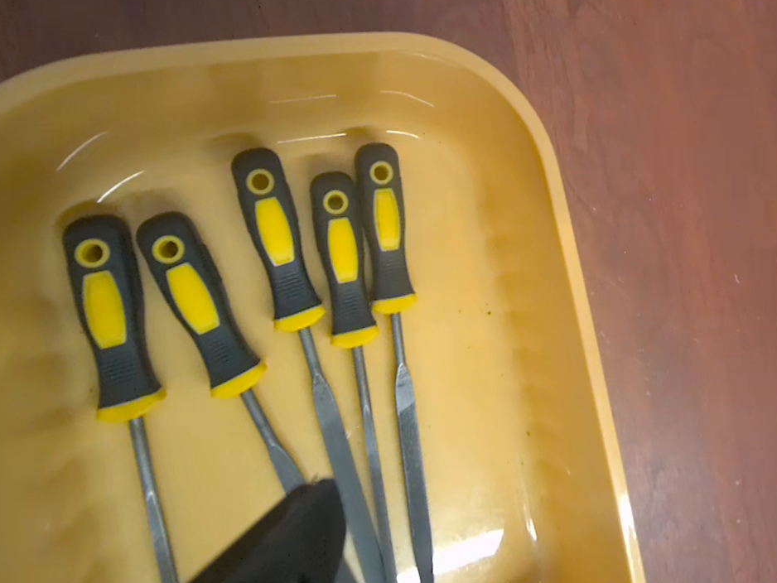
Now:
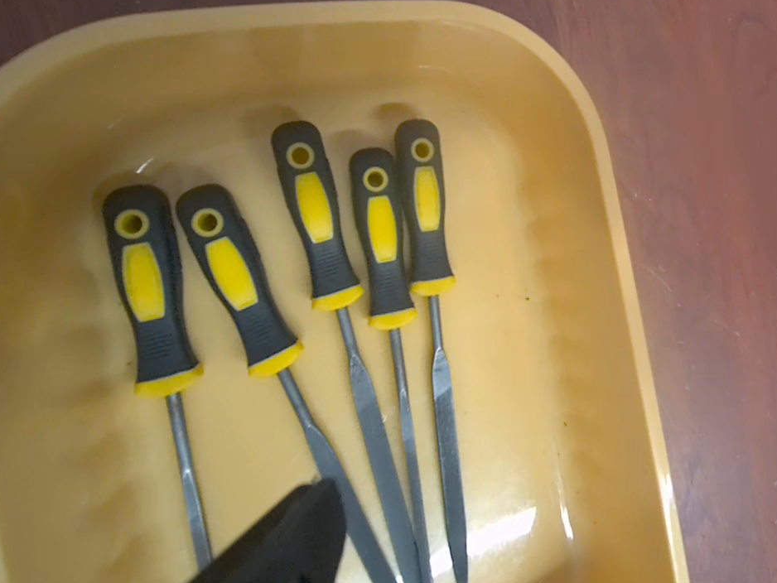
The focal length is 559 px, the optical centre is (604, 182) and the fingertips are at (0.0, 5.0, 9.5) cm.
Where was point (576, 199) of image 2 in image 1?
[533, 217]
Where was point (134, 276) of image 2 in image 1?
[95, 303]
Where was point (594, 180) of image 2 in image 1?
[547, 199]
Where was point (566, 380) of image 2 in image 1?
[528, 391]
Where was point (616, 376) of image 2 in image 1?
[574, 387]
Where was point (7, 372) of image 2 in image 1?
out of view
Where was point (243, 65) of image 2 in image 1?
[203, 95]
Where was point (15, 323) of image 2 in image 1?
out of view
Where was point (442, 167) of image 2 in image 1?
[401, 189]
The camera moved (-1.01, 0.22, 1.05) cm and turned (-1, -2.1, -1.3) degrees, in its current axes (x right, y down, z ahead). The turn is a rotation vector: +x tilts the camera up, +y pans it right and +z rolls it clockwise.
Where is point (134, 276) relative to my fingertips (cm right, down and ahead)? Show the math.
Match in image 1: (95, 303)
Lens distortion: small
With the camera's turn undone = (95, 303) rotated by (1, 2.1, 1.3) degrees = (131, 278)
Disparity in x = 131 - 134 = -3 px, too small to triangulate
Depth ≈ 17.2 cm
Right of the camera ≈ -14.5 cm
Down from the camera ≈ 2.7 cm
From the fingertips = (right, down, depth) - fingertips = (-14.5, 2.7, 17.2) - (0.0, 5.0, 9.5) = (-14.5, -2.3, 7.7) cm
Is that point where the fingertips would close? no
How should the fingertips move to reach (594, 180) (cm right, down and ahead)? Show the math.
Match in image 1: (547, 199)
Lens distortion: small
With the camera's turn undone = (547, 199) rotated by (1, 2.1, 1.3) degrees = (567, 188)
Disparity in x = 567 - 594 = -27 px
Pixels from centre = 567 - 604 = -37 px
Depth = (focal length × move right - pixels from centre × move ahead) / disparity = (559 × (-1.01) - (-37) × 1.05) / (-27) = (-564.59 - (-38.85)) / (-27) = -525.74 / (-27) = 19.5 cm
Right of the camera = (x - centre x) × depth / focal length = (594 - 604) × 19.5 / 559 = -0.3 cm
Down from the camera = (y - centre y) × depth / focal length = (180 - 182) × 19.5 / 559 = -0.1 cm
From the fingertips = (right, down, depth) - fingertips = (-0.3, -0.1, 19.5) - (0.0, 5.0, 9.5) = (-0.3, -5.1, 10.0) cm
Is that point where the fingertips would close? no
